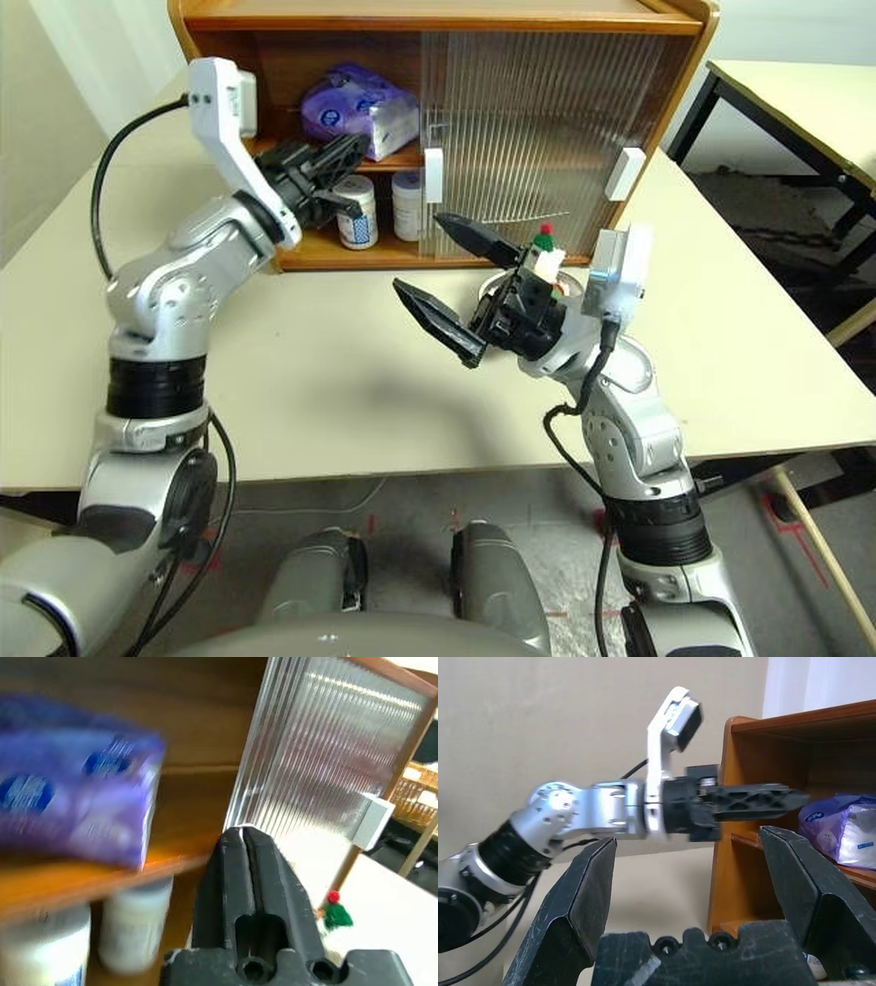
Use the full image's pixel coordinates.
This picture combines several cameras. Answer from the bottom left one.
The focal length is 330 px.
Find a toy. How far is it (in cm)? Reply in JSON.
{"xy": [334, 913], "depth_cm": 33.1}
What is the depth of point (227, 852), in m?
0.087
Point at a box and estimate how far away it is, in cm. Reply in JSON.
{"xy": [53, 796], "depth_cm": 15.3}
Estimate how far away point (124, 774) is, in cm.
16.4
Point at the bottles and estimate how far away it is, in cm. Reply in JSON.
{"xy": [133, 920], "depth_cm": 24.8}
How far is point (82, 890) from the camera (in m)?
0.144
